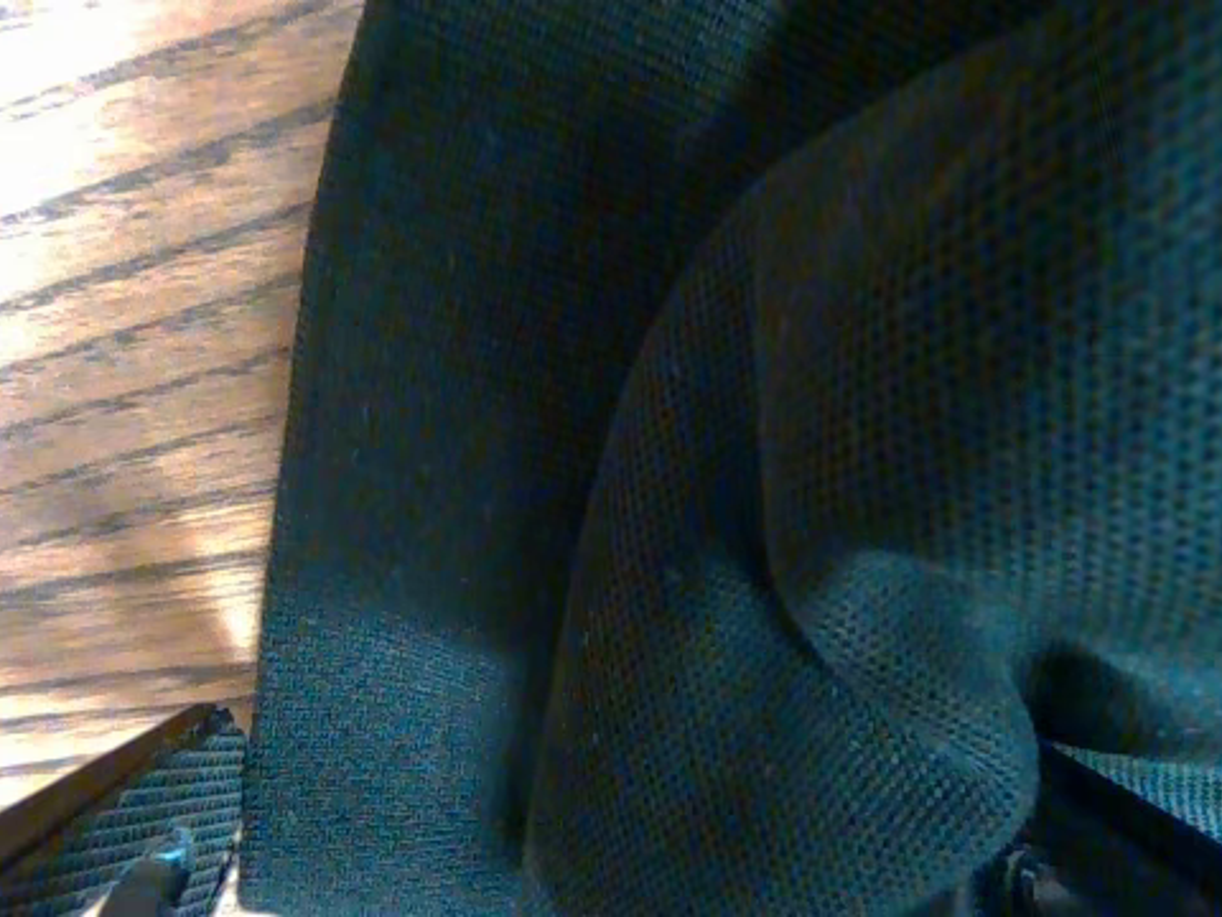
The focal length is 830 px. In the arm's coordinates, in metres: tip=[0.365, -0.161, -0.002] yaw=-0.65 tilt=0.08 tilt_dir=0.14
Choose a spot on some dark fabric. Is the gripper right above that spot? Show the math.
Dark fabric: pixel (849, 518)
Spot straight below the gripper: (598, 754)
Error right in the image ≈ 0.018 m
Error up in the image ≈ 0.039 m
Image right, in the arm's axes = (cos(yaw), sin(yaw)) = (cos(-0.65), sin(-0.65)) = (0.796, -0.605)
Image up, in the arm's axes = (-sin(yaw), cos(yaw)) = (0.605, 0.796)
Move = error right × image right + error up × image up = 0.018 × (0.796, -0.605) + 0.039 × (0.605, 0.796) = (0.038, 0.020) m
New position = tip + move = (0.365, -0.161) + (0.038, 0.020) = (0.403, -0.141) m
Length of the move = √(0.038² + 0.020²) = 0.043 m
Lined up (within 0.02 m)? 0.043 ≥ 0.02, so no
